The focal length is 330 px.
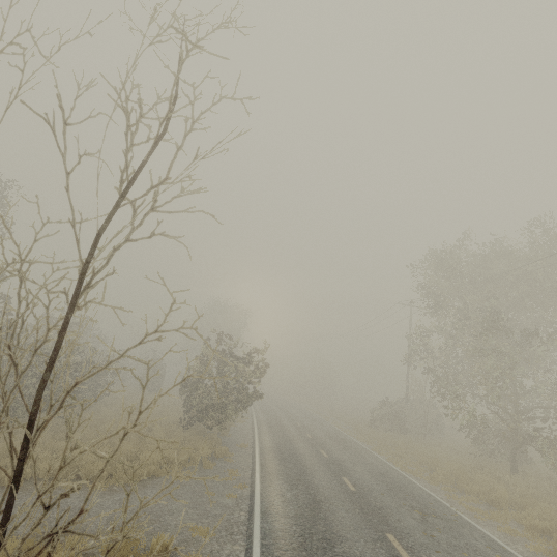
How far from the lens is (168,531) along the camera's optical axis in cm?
847

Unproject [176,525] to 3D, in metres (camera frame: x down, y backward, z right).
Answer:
(6.54, -8.84, -2.72)

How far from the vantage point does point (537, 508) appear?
12726mm

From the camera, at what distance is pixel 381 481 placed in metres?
14.5

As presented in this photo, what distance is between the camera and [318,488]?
12514 mm

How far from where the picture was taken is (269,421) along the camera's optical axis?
2740cm

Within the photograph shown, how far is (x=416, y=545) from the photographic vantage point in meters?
9.02

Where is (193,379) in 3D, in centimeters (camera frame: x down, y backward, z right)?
(612, -1998, -520)

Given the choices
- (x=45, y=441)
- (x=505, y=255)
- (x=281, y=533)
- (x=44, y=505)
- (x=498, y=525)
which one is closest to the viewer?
(x=44, y=505)

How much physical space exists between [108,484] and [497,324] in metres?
17.9

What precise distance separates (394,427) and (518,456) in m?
9.59

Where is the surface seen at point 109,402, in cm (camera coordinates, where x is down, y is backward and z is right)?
(1025, -2710, -1402)

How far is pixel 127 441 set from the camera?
50.4 feet

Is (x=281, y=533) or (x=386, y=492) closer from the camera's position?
(x=281, y=533)

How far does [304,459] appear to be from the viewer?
54.2 ft

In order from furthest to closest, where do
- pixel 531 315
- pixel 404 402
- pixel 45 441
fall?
pixel 404 402 → pixel 531 315 → pixel 45 441

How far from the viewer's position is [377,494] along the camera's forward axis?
1271cm

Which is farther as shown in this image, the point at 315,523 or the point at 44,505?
the point at 315,523

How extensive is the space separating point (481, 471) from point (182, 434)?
16191 mm

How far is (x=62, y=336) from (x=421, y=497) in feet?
48.2

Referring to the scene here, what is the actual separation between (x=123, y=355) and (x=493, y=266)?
22080mm

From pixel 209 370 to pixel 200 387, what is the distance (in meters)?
1.91

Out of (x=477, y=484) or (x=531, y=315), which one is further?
(x=531, y=315)
